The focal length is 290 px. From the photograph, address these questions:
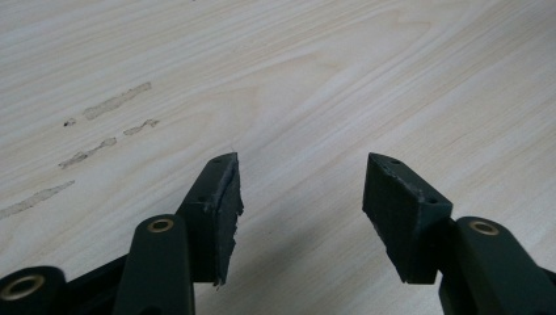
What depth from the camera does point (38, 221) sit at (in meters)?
0.132

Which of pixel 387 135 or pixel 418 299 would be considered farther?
pixel 387 135

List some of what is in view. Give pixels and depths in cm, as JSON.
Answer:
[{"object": "light wood-grain table", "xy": [341, 72], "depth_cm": 17.5}]

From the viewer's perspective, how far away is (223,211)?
0.078 m

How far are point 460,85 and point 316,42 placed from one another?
0.093 metres

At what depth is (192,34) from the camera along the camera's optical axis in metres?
0.186

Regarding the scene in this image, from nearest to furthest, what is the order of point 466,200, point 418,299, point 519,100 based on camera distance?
point 418,299, point 466,200, point 519,100

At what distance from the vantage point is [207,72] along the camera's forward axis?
0.173 m

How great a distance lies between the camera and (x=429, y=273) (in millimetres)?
76

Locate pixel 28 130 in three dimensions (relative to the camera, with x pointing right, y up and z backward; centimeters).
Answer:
(-13.6, 1.5, -15.3)

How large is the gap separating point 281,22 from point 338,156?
4.14 inches

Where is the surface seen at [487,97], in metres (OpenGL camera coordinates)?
(0.125, 0.036, -0.169)

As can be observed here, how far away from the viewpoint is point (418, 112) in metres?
0.163

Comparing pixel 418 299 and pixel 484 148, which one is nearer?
pixel 418 299

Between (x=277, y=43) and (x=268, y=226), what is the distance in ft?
0.386

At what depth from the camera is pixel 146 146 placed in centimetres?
15.0

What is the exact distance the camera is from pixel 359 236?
132 millimetres

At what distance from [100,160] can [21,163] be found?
40 mm
